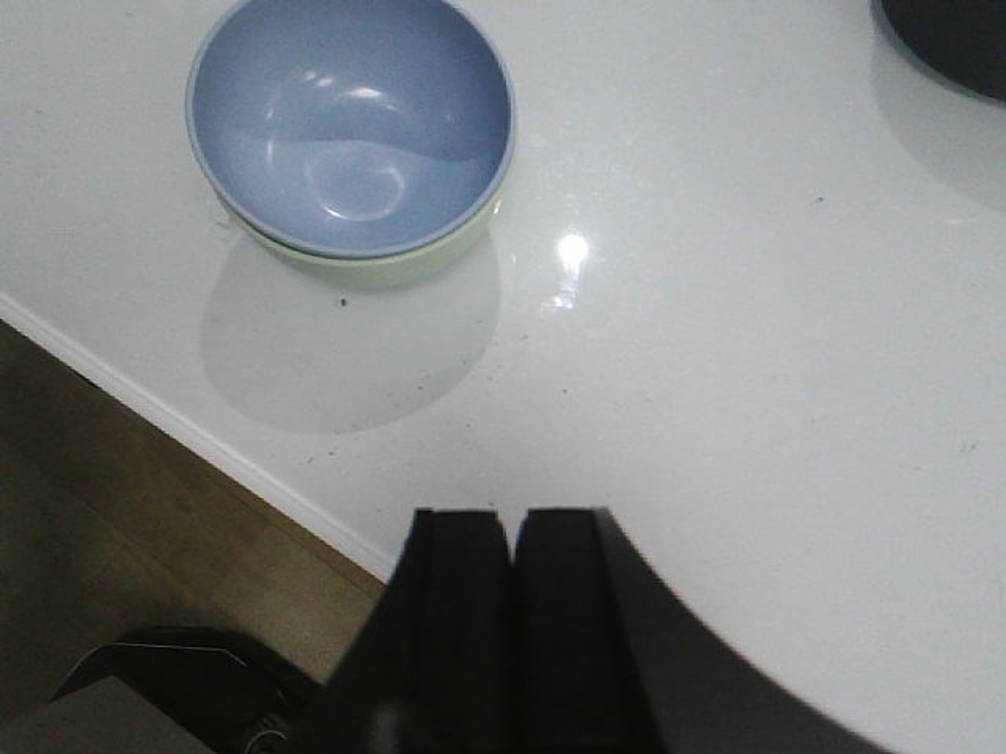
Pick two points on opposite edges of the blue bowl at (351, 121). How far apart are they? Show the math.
Physical size ≈ 13.2 cm
Edges: (189, 131), (513, 131)
Size in pixels = 513 − 189 = 324 px
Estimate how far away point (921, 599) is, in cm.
31.3
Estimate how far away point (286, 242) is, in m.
0.30
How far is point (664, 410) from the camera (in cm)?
34.7
